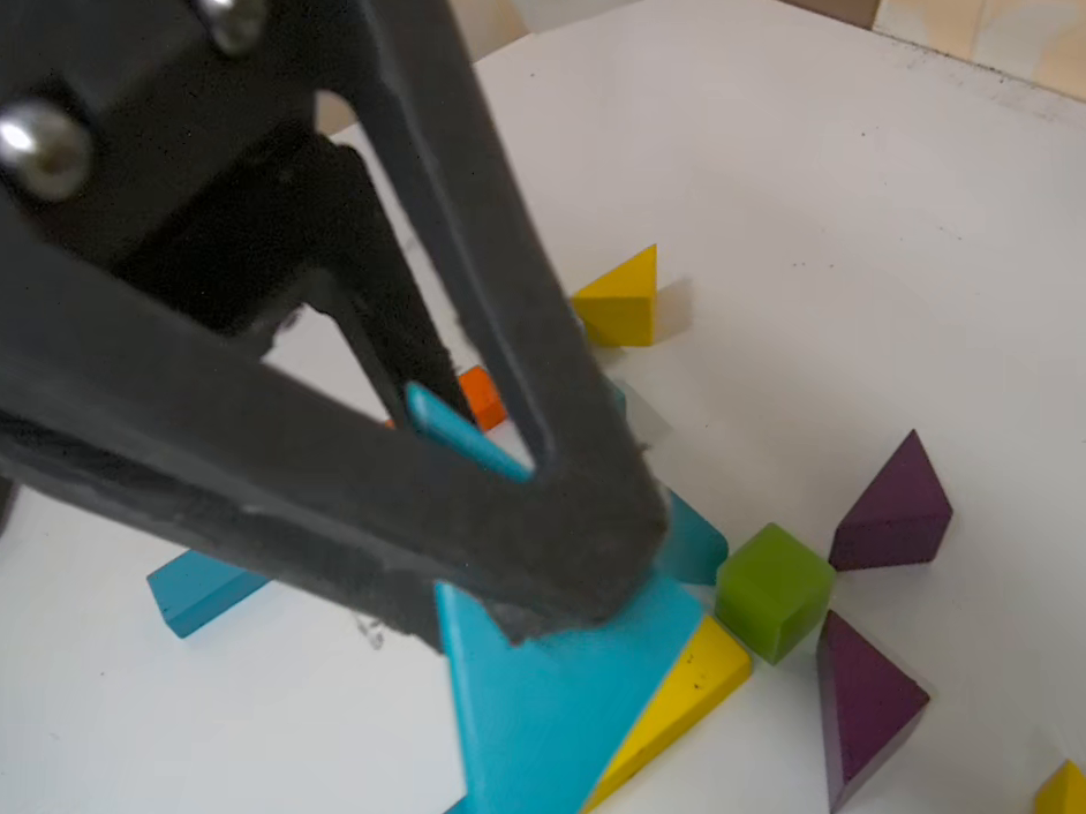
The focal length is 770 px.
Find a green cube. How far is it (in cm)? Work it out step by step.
Pixel: (772, 592)
Edges: (733, 634), (810, 550)
Size in the image = √((810 - 733)² + (634 - 550)²) = 114 px
Real size ≈ 4.0 cm
Distance from the camera = focal length · real size / size in the image = 770 · 4.0 / 114 = 27.0 cm
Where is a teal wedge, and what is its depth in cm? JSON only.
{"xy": [555, 724], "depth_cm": 8.9}
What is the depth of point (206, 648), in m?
0.335
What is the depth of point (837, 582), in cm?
30.6
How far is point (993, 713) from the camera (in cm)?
26.6
